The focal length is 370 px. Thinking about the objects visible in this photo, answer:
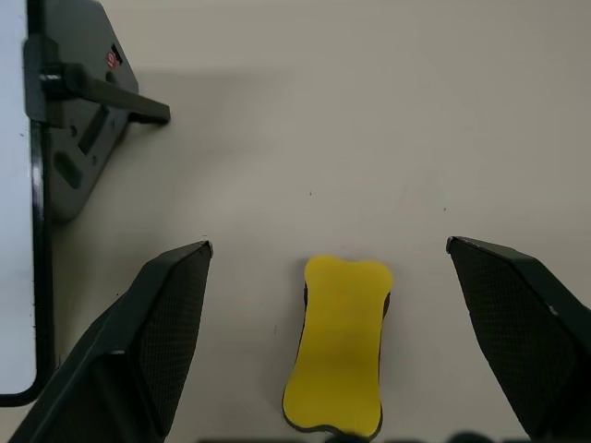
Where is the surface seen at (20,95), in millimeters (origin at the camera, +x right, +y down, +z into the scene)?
(-110, -51, 146)

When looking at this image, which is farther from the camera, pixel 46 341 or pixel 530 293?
pixel 46 341

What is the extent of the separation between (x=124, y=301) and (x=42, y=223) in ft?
0.35

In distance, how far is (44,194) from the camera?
0.15 m

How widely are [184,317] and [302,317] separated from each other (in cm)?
9.2

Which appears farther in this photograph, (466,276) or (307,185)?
(307,185)

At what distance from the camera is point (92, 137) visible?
0.19 m

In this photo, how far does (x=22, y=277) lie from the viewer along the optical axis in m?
0.15

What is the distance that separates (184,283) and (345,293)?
0.09m

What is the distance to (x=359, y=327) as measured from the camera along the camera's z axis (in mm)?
150

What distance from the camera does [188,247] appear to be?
9.4 cm

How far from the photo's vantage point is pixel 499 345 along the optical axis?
79mm

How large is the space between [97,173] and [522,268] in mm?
204

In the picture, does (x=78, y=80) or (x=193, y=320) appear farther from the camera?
(x=78, y=80)

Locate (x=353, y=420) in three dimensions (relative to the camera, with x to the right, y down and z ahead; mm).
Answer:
(23, 73, 132)

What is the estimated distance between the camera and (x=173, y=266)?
0.08 metres

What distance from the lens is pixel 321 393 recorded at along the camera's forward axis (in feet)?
0.45
